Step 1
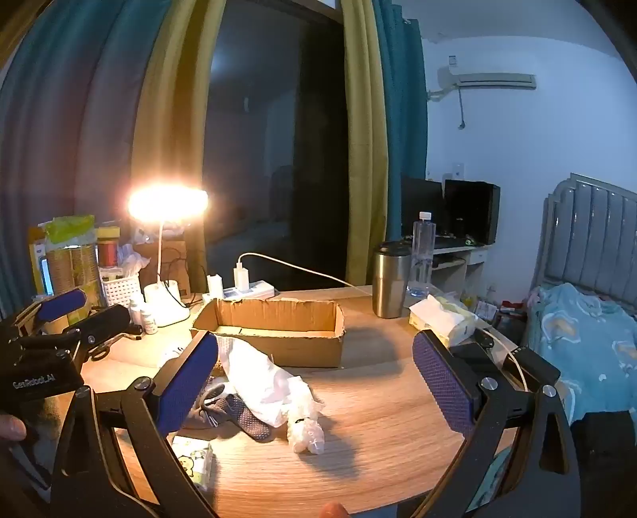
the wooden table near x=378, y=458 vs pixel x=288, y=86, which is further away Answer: Pixel x=288, y=86
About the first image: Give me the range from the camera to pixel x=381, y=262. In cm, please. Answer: 51 cm
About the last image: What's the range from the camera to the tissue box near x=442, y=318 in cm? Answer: 41 cm
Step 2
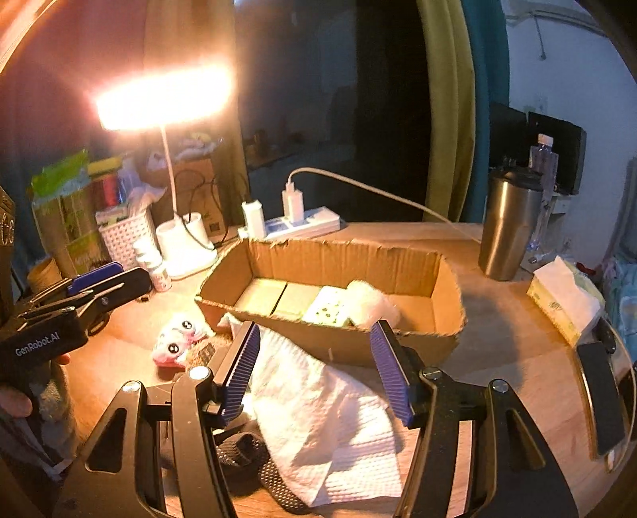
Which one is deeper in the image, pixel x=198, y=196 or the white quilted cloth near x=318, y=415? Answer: Pixel x=198, y=196
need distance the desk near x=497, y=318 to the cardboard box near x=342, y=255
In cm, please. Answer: 22 cm
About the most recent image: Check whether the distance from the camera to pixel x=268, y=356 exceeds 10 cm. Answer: Yes
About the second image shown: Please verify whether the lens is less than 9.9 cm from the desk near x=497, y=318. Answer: No
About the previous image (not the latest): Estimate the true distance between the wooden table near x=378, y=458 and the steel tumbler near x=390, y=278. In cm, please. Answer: 36 cm
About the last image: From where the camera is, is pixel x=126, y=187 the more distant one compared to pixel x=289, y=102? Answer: No
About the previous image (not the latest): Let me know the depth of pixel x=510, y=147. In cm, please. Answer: 135 cm
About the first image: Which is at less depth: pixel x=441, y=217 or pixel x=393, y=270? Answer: Pixel x=393, y=270
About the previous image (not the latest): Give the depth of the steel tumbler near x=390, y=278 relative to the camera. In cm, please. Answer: 51 cm
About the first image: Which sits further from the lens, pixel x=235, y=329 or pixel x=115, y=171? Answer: Pixel x=115, y=171
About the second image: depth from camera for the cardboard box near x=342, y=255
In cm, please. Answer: 30 cm
